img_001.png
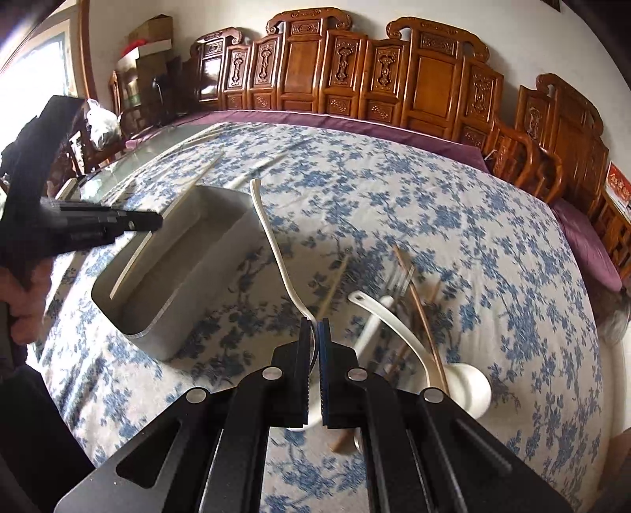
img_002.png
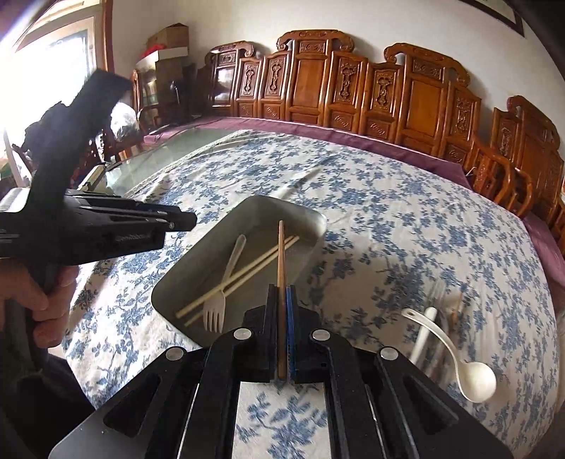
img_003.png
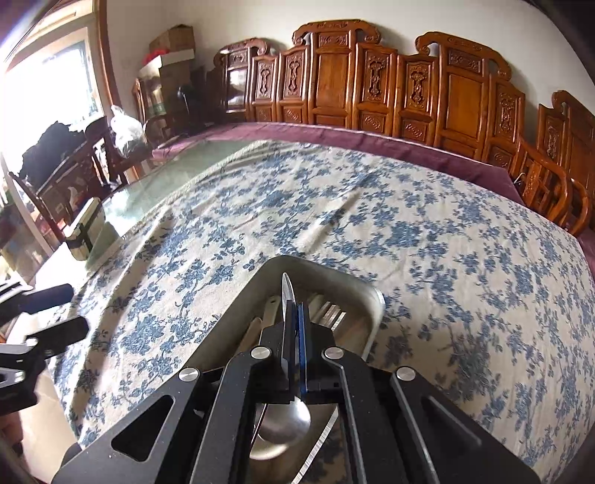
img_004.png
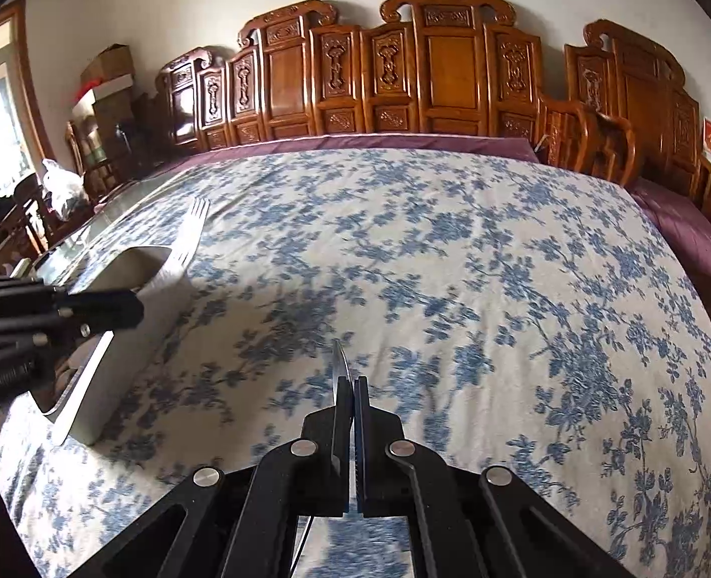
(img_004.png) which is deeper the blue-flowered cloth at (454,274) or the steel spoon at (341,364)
The blue-flowered cloth
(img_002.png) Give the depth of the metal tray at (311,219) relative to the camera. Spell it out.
Two hundred eighty-six millimetres
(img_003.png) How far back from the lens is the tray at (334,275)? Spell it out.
Two hundred seventeen millimetres
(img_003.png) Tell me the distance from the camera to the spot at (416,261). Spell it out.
Two hundred eighty millimetres
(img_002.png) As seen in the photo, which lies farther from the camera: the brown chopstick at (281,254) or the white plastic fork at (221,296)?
The white plastic fork
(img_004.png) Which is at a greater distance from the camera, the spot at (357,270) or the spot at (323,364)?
The spot at (357,270)
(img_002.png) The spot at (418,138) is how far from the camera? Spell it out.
Nine hundred forty-one millimetres
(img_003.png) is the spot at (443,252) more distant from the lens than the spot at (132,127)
Nope
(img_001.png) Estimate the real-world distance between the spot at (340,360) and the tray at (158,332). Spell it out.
One hundred sixty-one millimetres
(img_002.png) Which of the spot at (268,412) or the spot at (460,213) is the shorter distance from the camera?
The spot at (268,412)
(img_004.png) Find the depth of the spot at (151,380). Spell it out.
Two hundred seventeen millimetres
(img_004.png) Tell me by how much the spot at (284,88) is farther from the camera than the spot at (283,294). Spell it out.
Eight hundred seventy-eight millimetres
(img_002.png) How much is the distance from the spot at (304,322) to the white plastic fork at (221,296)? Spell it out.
One hundred sixty-two millimetres
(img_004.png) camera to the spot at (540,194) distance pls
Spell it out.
Three hundred eighty-three millimetres
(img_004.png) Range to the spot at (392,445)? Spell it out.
Seventy-seven millimetres
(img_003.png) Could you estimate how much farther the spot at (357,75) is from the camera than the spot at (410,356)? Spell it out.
Seven hundred ten millimetres
